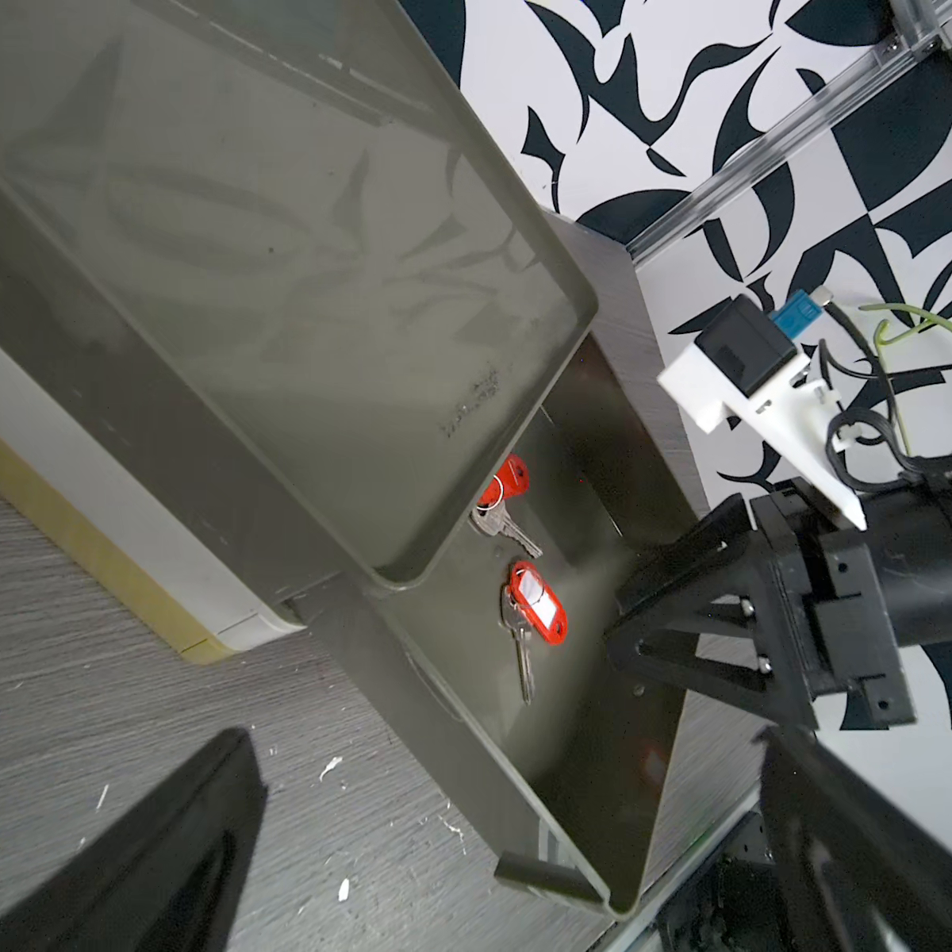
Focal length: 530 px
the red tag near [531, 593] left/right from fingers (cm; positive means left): -1.5
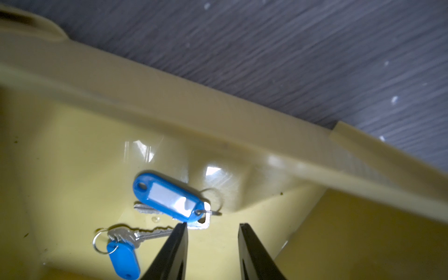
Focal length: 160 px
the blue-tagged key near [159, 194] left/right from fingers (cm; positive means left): 3.8
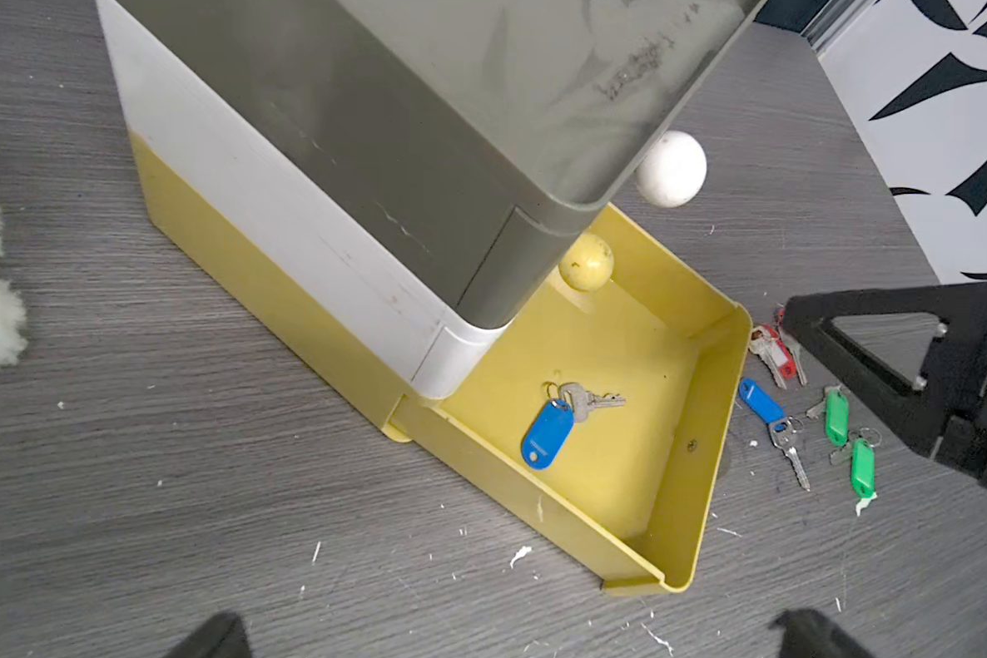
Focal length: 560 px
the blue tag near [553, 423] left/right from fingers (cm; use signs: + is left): -3.1
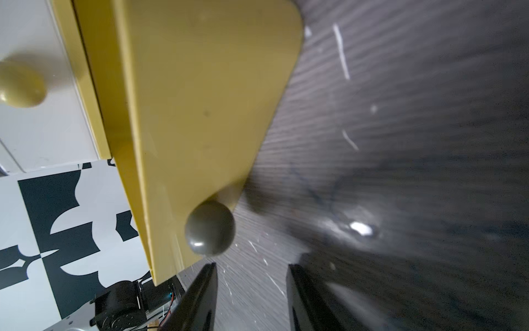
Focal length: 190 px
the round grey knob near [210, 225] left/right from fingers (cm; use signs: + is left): 2.4
